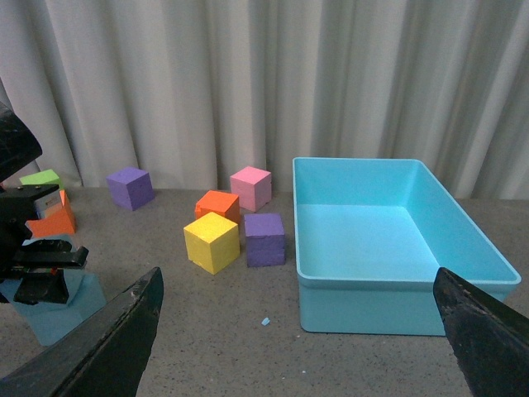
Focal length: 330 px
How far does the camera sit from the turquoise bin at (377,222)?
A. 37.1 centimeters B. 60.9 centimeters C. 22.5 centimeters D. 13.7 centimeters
B.
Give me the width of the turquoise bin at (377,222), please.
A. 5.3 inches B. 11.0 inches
B.
